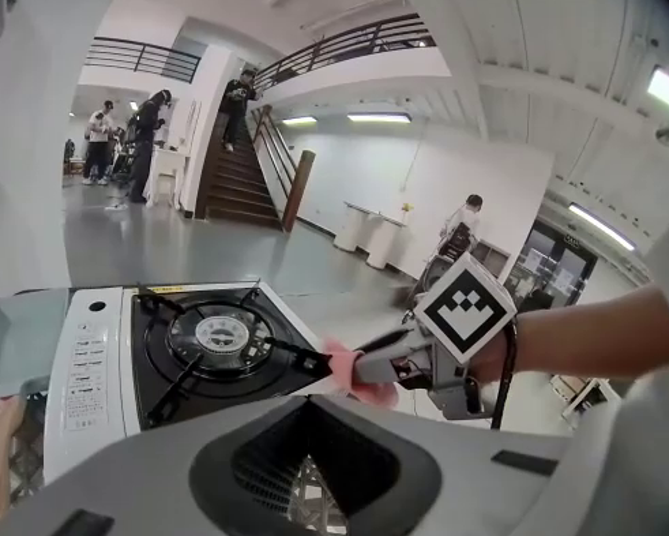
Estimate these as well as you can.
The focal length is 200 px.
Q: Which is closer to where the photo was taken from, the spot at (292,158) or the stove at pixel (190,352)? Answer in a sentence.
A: When the spot at (292,158) and the stove at pixel (190,352) are compared by distance to the camera, the closer is the stove at pixel (190,352).
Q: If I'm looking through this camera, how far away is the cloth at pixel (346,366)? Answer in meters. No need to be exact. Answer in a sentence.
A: Measured from the camera, the cloth at pixel (346,366) is 0.2 metres away.
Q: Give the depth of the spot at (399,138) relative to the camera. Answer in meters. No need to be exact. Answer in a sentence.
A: The distance from the camera to the spot at (399,138) is 3.2 metres.
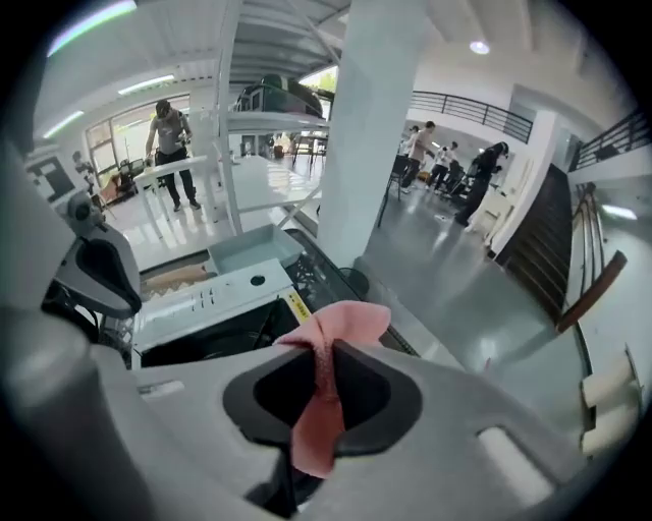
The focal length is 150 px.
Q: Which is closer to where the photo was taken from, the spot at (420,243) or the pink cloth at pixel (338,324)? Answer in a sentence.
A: When the spot at (420,243) and the pink cloth at pixel (338,324) are compared by distance to the camera, the closer is the pink cloth at pixel (338,324).
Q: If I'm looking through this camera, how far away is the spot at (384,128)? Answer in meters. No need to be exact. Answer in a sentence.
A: Measured from the camera, the spot at (384,128) is 0.5 metres away.
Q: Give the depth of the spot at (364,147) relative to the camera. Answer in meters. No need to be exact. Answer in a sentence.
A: The distance from the camera to the spot at (364,147) is 0.5 metres.
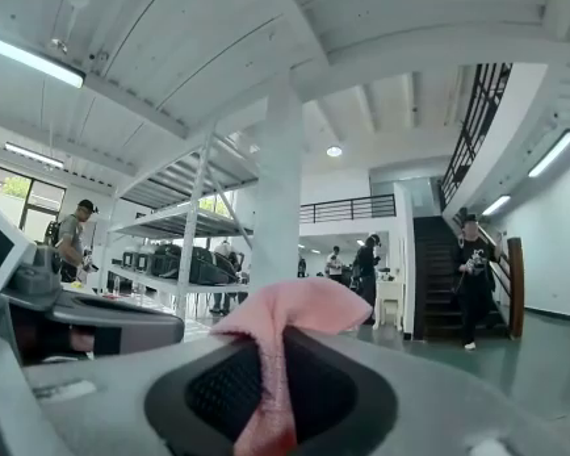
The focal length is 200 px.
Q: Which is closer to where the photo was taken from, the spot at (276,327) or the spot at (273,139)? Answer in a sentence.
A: When the spot at (276,327) and the spot at (273,139) are compared by distance to the camera, the closer is the spot at (276,327).
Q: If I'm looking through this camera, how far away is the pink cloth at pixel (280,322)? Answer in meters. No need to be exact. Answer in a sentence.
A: Measured from the camera, the pink cloth at pixel (280,322) is 0.1 metres away.
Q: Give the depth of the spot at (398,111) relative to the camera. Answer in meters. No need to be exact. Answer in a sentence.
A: The distance from the camera to the spot at (398,111) is 4.5 metres.
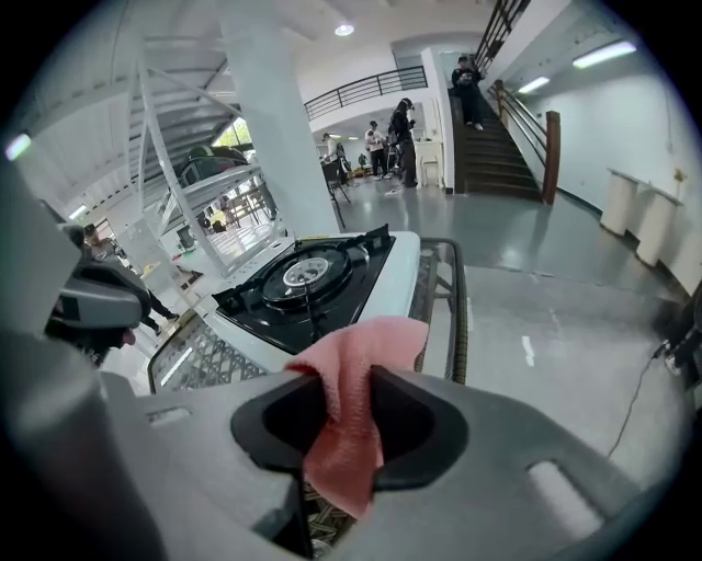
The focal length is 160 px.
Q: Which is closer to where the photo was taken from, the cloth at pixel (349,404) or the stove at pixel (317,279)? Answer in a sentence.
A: When the cloth at pixel (349,404) and the stove at pixel (317,279) are compared by distance to the camera, the closer is the cloth.
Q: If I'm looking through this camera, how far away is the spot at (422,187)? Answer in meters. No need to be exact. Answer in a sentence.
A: Measured from the camera, the spot at (422,187) is 2.6 metres away.
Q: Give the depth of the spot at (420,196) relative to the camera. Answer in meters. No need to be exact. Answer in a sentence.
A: The distance from the camera to the spot at (420,196) is 2.2 metres.
